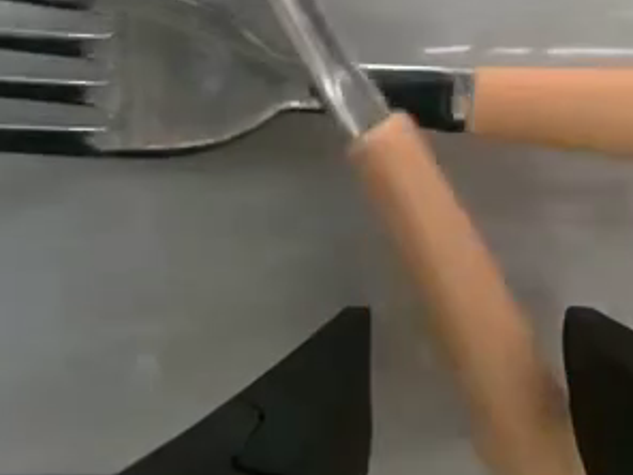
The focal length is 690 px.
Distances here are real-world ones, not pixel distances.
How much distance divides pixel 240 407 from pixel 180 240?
34 millimetres

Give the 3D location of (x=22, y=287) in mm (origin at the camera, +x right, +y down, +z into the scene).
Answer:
(-40, 7, 102)

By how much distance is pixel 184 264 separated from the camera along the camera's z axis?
0.332 ft

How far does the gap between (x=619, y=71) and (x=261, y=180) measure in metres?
0.052

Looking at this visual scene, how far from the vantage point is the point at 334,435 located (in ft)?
0.244

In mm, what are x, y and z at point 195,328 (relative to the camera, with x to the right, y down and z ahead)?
(-17, 13, 103)

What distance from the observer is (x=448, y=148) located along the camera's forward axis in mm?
101

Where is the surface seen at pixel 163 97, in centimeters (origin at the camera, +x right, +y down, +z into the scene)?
(-2.1, -1.9, 9.9)

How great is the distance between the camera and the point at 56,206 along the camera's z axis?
10.0 cm

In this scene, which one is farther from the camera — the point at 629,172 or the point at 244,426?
the point at 629,172

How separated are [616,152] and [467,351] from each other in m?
0.035

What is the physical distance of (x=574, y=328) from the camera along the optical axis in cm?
9.6

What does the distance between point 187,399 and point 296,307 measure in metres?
0.021

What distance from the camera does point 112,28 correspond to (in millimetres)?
98

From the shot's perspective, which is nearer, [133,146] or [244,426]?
[244,426]

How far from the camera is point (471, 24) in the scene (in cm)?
9.4

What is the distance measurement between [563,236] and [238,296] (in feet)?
0.160

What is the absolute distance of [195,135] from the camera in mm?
99

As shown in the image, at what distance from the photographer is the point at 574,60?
0.095 m

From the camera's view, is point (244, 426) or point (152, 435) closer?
point (244, 426)
